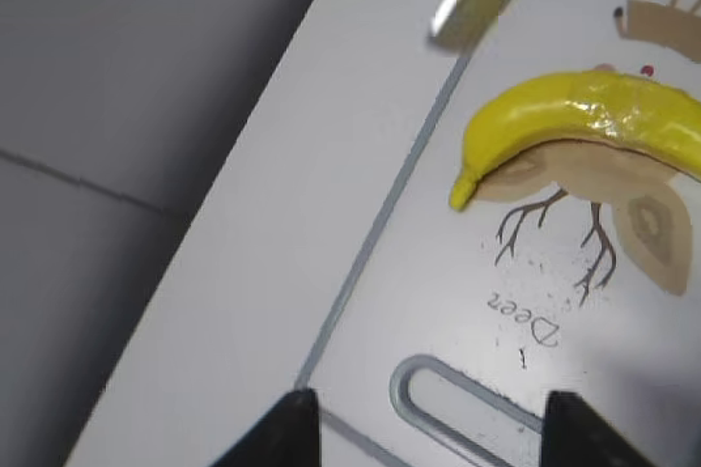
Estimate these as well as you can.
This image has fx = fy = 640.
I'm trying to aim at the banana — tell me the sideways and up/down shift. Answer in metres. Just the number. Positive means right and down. [+0.101, -0.034]
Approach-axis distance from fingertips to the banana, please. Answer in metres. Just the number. 0.226
